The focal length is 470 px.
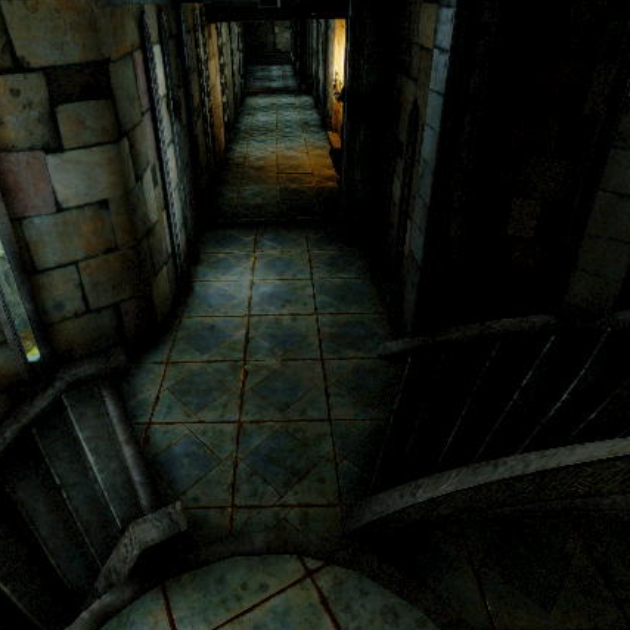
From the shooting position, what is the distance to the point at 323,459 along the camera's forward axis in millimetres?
4683

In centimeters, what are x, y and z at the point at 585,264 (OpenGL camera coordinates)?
(231, 46, -429)

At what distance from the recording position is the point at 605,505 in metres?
2.60

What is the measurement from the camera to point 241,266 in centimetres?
764

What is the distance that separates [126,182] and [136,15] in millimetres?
1864

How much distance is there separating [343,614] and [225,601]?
85cm

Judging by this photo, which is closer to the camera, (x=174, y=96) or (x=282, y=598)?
(x=282, y=598)

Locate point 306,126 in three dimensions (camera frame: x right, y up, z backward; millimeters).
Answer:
(-356, 6644, -15874)

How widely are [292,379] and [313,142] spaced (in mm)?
10547

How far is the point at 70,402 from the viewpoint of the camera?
5.06m

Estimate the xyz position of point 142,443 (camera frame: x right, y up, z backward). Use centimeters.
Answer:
(-174, -125, -474)

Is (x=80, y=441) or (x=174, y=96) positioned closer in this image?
(x=80, y=441)

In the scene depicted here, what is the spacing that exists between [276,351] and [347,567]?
8.56 feet

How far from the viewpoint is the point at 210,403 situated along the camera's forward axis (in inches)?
205

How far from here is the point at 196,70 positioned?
8.36m

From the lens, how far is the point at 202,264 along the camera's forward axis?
767cm

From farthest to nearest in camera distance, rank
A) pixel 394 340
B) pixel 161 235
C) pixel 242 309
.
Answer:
pixel 242 309
pixel 394 340
pixel 161 235

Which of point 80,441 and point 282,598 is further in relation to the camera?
point 80,441

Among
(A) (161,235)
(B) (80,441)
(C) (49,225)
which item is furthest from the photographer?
(A) (161,235)

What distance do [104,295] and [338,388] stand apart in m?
2.83

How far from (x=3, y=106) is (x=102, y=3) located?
1.25m

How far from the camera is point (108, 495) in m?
4.22

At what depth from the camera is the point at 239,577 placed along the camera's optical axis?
3.80 meters
